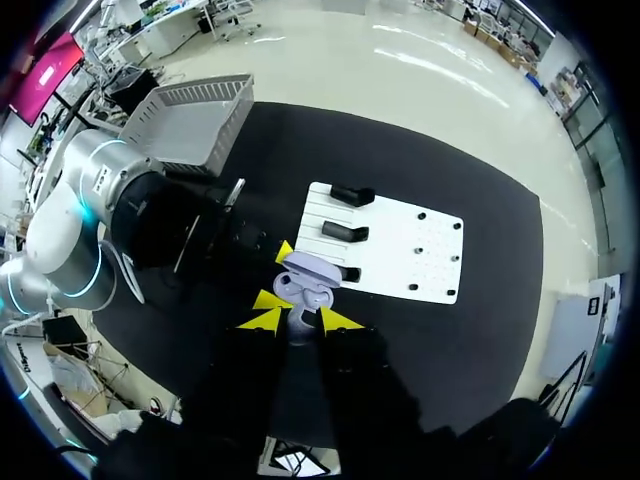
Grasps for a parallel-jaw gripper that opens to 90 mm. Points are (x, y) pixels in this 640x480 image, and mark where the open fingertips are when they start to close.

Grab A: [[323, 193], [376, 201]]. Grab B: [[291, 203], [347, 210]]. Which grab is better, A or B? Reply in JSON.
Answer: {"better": "A", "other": "finger_hits_object"}

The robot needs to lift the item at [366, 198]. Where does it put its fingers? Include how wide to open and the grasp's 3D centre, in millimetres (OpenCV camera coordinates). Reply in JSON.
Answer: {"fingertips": [[326, 188], [373, 209]], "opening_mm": 83, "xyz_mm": [68, -56, 335]}

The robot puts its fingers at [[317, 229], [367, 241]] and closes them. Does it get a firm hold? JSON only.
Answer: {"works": true}

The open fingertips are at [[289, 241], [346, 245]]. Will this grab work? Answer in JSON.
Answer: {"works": false, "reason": "finger_hits_object"}

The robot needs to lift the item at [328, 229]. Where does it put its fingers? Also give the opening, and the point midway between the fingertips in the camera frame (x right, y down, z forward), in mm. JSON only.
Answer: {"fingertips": [[340, 247], [345, 222]], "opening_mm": 41, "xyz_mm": [54, 2, 319]}

